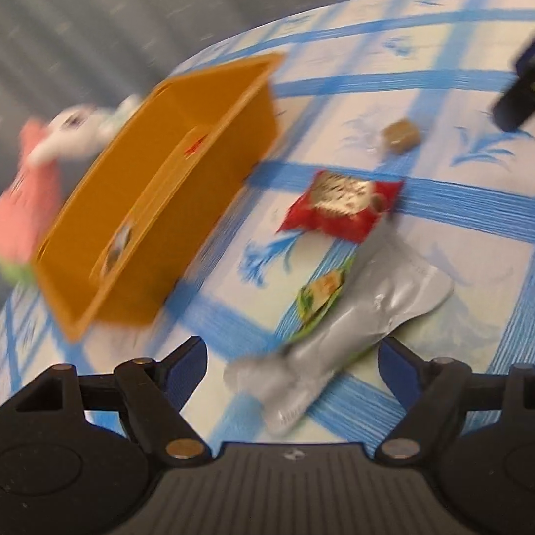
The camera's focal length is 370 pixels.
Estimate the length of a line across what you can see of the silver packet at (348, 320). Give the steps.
Actual size: about 10.4 cm
Endpoints: (260, 403), (420, 254)
Size in the image = sqrt((420 - 260)^2 + (403 - 254)^2) = 219 px
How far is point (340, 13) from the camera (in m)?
0.420
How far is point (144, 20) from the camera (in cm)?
69.1
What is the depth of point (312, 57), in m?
0.376
